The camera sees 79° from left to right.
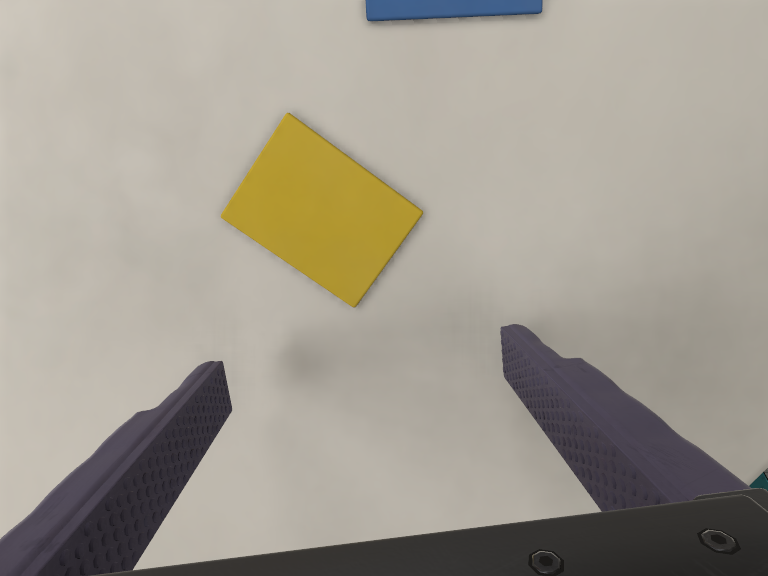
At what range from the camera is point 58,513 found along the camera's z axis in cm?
10.6

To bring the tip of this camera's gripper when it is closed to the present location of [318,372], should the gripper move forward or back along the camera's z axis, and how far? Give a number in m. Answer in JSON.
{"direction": "forward", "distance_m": 0.040}

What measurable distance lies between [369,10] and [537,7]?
0.076 m

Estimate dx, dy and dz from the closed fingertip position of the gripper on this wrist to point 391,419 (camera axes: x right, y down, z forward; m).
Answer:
(0.012, 0.036, 0.047)

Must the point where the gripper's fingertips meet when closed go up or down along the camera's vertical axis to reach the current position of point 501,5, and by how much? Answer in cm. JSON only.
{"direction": "up", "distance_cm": 16.3}

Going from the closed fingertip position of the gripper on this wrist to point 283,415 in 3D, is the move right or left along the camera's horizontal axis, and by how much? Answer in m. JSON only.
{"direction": "left", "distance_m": 0.046}

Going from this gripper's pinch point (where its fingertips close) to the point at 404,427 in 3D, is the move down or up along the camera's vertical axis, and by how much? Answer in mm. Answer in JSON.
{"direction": "down", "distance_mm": 41}

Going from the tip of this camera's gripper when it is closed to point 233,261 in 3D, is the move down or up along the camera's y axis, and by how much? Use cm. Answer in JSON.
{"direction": "up", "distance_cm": 4.9}

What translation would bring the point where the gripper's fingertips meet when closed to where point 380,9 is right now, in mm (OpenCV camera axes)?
(7, -160, 3)

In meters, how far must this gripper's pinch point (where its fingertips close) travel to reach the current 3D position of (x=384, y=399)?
0.051

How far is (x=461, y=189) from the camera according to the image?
0.748ft

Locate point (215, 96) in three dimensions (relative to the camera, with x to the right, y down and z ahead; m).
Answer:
(-0.078, -0.089, 0.216)

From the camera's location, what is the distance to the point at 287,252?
0.229 metres

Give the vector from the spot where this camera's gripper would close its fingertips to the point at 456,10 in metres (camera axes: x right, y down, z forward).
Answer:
(0.041, -0.160, 0.004)

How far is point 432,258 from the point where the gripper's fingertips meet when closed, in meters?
0.067

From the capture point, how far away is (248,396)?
24.7 cm

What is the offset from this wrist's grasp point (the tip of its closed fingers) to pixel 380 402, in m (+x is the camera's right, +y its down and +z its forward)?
(0.006, 0.026, 0.045)

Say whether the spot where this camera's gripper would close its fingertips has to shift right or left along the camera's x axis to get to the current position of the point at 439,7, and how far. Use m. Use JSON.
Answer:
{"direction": "right", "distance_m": 0.033}
